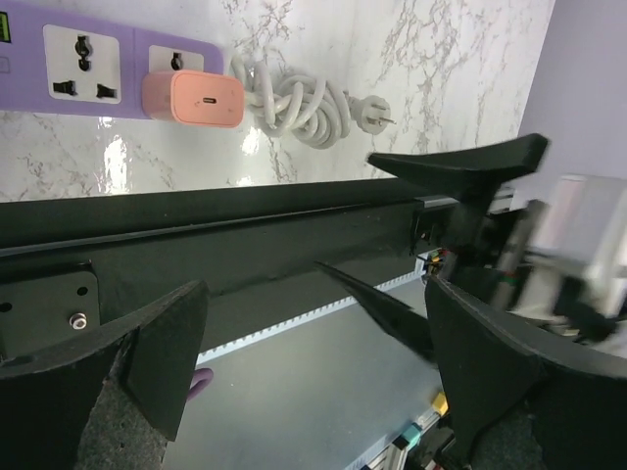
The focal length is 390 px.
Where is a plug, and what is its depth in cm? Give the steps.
Position in the image: (370, 112)
Endpoints: (366, 98), (377, 133)
Size in the image = sqrt((377 - 366)^2 + (133 - 98)^2) = 37 px
Real size: about 3.5 cm
Distance from the camera = focal length * real size / size in the image = 390 * 3.5 / 37 = 36.9 cm
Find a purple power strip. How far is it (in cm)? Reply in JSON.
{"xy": [24, 92], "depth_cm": 19.5}
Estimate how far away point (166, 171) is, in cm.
27.7
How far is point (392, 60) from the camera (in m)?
0.41
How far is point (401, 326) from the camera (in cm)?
23.9
